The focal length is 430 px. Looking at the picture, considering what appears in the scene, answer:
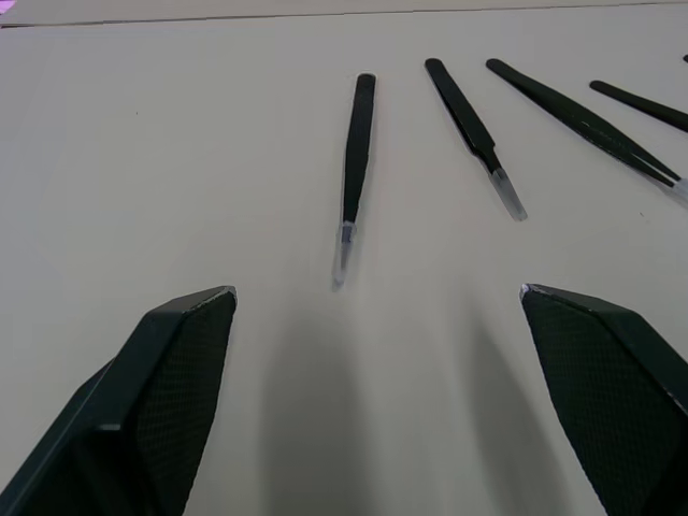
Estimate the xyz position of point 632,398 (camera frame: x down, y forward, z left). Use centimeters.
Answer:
(2.2, 6.3, -4.4)

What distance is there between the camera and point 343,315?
127mm

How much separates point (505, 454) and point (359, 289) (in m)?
0.059

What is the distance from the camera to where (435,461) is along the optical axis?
0.334 ft

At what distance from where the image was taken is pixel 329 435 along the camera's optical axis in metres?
0.106

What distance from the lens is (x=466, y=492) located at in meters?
0.097

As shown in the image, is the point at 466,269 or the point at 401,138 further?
the point at 401,138

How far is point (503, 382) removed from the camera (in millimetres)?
113

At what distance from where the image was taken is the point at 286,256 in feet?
0.461

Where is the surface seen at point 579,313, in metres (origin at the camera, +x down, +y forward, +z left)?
(0.010, 0.077, -0.043)

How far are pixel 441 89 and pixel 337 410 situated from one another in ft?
0.508

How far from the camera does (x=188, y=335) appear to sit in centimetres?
7.2

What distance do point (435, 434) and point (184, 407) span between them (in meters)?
0.064

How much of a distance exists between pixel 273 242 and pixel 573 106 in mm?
148

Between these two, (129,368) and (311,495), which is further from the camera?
(311,495)

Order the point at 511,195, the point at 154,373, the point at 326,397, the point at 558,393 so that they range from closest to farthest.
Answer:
the point at 154,373
the point at 558,393
the point at 326,397
the point at 511,195

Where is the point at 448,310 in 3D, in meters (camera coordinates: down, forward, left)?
(0.016, 0.127, -0.032)

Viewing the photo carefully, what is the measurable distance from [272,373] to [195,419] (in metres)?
0.041

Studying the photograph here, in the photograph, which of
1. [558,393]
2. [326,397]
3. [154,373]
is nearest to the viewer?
[154,373]

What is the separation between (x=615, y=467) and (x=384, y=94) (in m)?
0.177

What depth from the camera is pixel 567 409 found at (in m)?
0.082

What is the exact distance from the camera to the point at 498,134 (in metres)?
0.182

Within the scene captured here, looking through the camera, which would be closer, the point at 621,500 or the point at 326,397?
the point at 621,500
